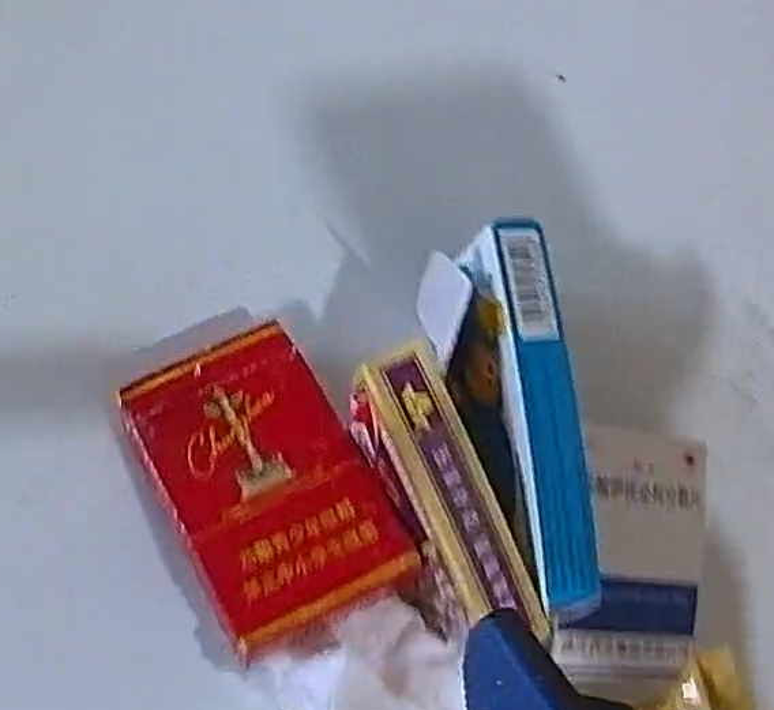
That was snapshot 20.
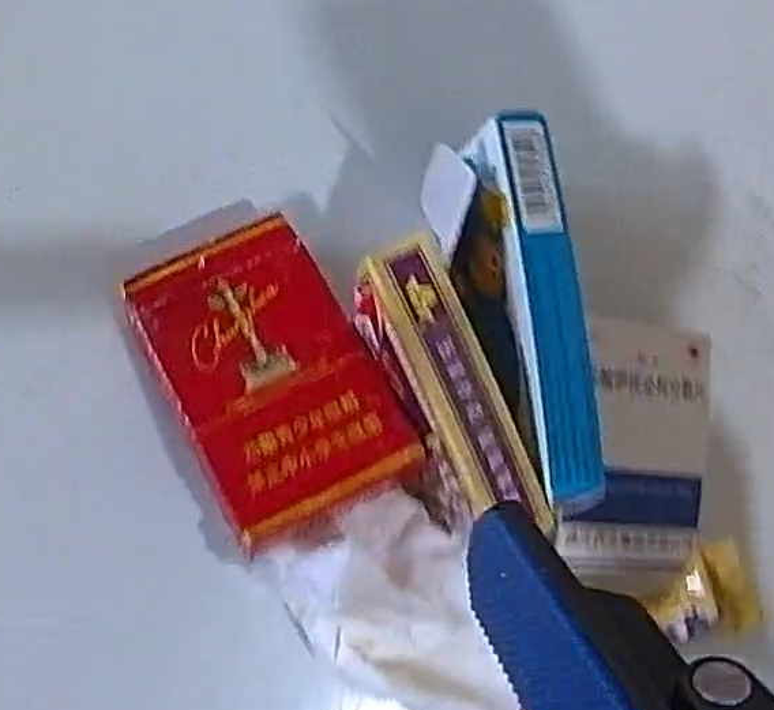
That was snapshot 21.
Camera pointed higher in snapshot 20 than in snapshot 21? Yes
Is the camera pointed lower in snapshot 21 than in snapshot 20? Yes
